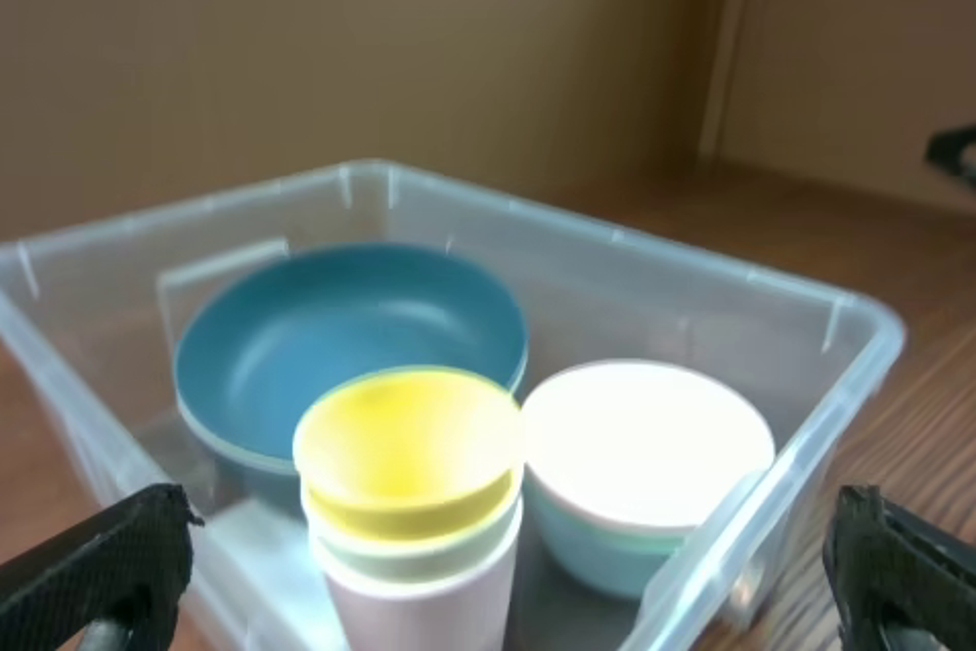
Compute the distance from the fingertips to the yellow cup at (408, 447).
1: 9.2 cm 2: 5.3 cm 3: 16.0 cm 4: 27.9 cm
3
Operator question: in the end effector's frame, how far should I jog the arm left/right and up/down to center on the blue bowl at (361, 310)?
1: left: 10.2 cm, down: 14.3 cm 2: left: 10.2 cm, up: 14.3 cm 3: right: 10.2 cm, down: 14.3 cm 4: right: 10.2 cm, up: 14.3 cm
1
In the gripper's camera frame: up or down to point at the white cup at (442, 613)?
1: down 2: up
1
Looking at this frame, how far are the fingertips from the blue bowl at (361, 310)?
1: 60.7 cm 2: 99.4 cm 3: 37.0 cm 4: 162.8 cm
3
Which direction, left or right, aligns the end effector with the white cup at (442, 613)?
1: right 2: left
2
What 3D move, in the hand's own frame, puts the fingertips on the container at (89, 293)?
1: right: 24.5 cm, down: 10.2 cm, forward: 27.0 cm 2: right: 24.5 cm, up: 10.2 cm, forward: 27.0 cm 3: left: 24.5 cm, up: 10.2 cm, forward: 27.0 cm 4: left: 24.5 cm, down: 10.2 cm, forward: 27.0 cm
4
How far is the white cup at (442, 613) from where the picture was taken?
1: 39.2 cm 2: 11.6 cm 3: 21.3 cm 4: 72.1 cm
3
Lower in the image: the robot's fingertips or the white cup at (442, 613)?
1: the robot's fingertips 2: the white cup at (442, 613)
2
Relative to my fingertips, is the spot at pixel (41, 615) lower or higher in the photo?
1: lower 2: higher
1
